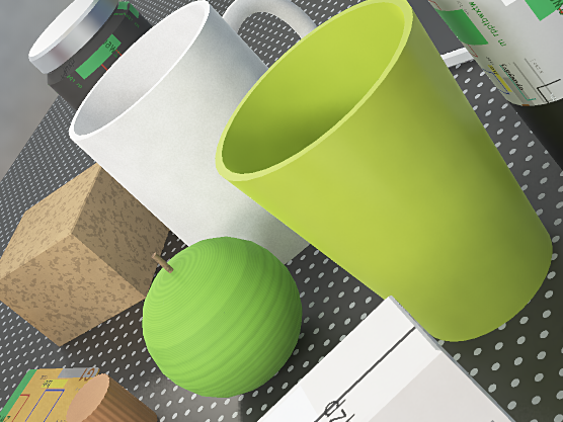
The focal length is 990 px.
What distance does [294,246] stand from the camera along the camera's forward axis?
46.3cm

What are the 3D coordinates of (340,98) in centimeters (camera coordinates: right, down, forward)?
(2.1, -4.1, 35.7)

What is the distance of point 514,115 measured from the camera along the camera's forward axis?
0.418 meters

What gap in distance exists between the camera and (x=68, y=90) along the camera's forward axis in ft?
2.006

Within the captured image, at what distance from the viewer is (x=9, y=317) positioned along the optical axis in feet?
2.235

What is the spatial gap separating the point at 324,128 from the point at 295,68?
0.024 metres

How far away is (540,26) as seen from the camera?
0.311 meters

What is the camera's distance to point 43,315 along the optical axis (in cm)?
56.8

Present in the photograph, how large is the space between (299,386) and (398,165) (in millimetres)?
85

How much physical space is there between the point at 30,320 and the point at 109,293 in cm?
5.7

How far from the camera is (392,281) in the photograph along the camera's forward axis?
32.3 centimetres

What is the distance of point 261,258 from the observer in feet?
1.285

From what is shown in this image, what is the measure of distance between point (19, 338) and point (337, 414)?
46.0 centimetres

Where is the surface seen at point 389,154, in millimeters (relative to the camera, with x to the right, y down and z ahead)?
(32, -17, 290)

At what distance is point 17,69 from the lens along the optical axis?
113.2 centimetres

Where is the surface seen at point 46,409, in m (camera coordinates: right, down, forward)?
(-0.128, 0.108, 0.536)
